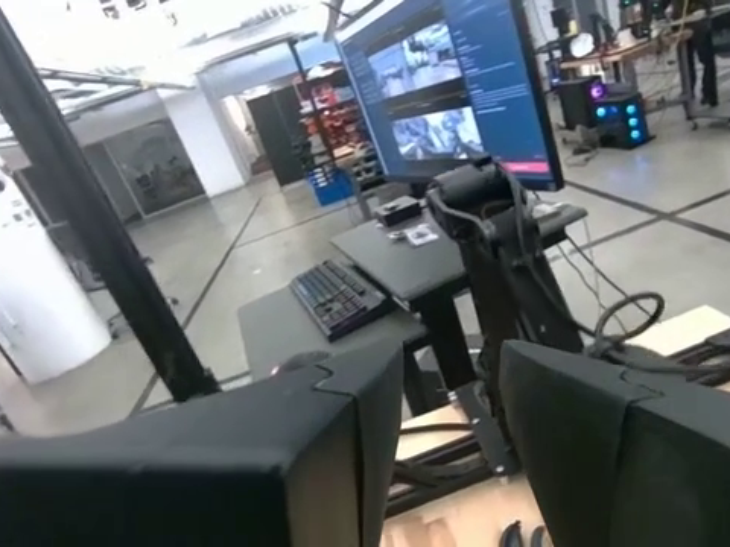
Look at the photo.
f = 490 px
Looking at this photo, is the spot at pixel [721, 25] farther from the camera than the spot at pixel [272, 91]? No.
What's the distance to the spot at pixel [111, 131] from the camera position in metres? 5.10
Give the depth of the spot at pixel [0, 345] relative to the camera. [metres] 3.90
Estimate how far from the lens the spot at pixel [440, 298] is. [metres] 0.96
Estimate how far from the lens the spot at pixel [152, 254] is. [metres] 5.27
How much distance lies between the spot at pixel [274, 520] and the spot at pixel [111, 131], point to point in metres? 5.82
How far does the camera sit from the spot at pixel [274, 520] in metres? 0.04
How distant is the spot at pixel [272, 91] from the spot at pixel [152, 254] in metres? 2.09
